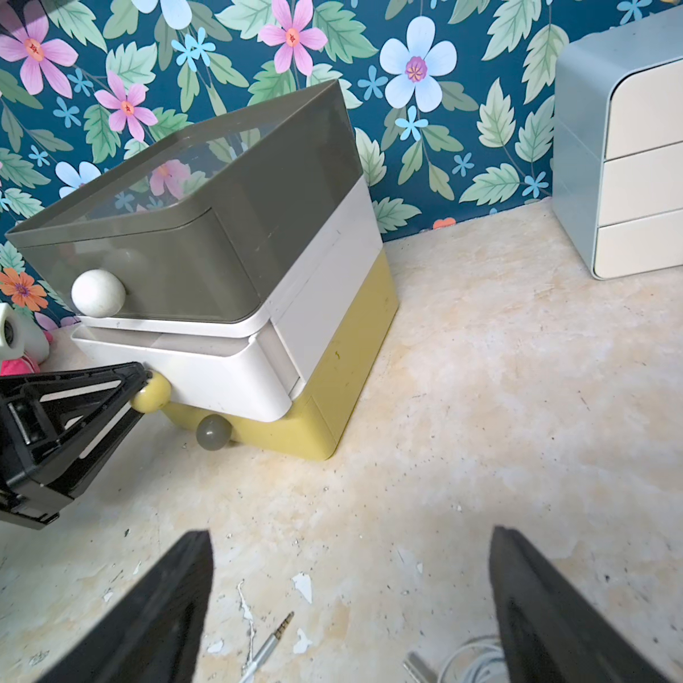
Give the lateral move that would center the gripper on the olive knob seen at column 214, row 433. Give it in centimetres. No need to be exact.
Answer: Left by 11 centimeters.
